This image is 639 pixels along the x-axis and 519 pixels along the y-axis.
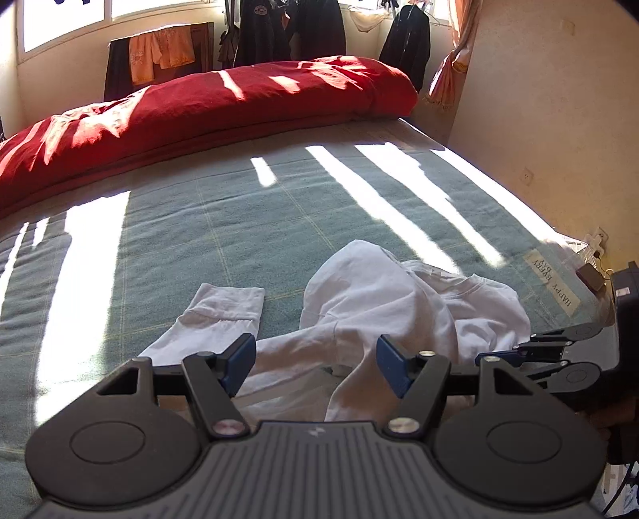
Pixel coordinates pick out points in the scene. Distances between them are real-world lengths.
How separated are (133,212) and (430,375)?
1.946 ft

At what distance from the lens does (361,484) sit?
0.143 ft

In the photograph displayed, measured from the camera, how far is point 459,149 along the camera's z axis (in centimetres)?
180.9

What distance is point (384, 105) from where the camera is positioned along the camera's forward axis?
88.1cm

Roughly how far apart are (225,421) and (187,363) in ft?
0.122

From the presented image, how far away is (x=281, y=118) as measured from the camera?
0.758 meters

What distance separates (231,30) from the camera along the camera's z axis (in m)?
1.336

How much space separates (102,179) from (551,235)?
1.164 m

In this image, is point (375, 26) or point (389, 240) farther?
point (375, 26)

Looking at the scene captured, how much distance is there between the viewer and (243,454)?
51 millimetres

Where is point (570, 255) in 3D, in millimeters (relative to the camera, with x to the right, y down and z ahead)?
(639, -36, 546)

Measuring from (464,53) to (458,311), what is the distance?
2.003 metres

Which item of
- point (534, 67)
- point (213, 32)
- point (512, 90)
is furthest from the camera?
point (213, 32)

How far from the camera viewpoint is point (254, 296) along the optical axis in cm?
37.0

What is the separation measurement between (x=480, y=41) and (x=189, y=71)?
1.816 meters

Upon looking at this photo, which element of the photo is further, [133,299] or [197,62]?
[197,62]

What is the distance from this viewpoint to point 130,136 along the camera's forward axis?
587 mm

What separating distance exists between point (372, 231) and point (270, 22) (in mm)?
1381

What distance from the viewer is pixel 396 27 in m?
1.648

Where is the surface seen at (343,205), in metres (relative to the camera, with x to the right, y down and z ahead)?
(0.048, -0.118, 0.538)

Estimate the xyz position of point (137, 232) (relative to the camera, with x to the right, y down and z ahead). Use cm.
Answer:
(-32.0, -6.6, 45.9)

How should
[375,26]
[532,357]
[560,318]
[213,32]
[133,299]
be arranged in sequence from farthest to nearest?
[375,26]
[213,32]
[560,318]
[133,299]
[532,357]

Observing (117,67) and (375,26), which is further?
(375,26)
